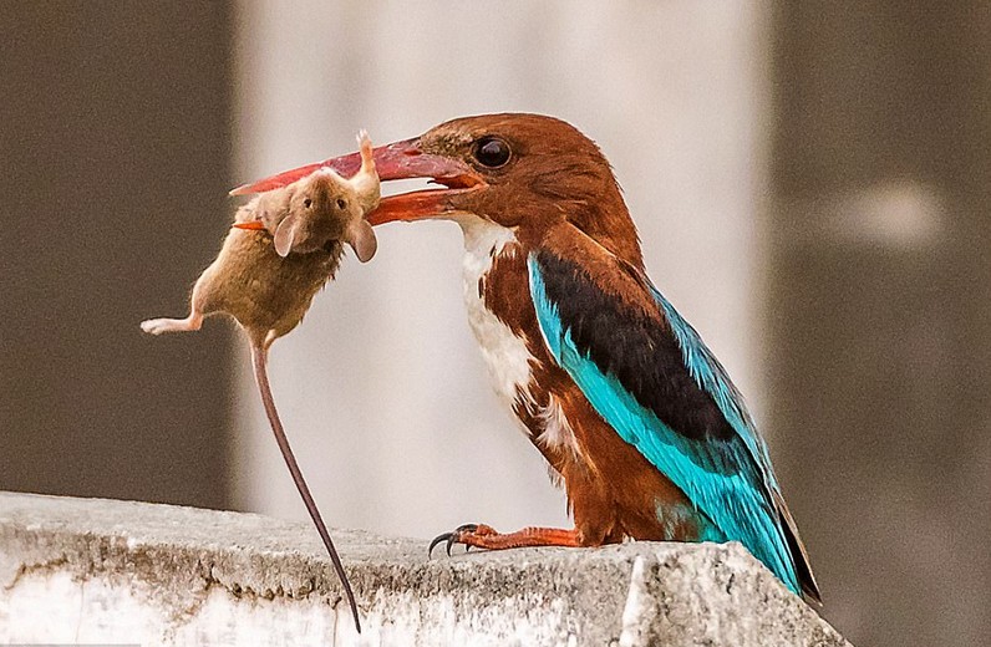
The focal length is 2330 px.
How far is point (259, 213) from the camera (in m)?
0.544
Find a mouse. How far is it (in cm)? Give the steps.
Pixel: (286, 280)
Edges: (301, 179), (357, 627)
Size in the image = sqrt((357 - 301)^2 + (627 - 179)^2) = 451 px
Real size ≈ 10.6 cm
Distance from the camera = focal length * real size / size in the image = 2330 * 10.6 / 451 = 54.8 cm
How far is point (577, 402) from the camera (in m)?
0.572
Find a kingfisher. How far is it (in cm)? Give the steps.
Pixel: (585, 342)
Edges: (436, 128), (814, 601)
Size in the image = sqrt((814 - 436)^2 + (601 - 128)^2) = 605 px
Real size ≈ 15.0 cm
Distance from the camera = focal length * real size / size in the image = 2330 * 15.0 / 605 = 57.8 cm
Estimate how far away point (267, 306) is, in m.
0.550
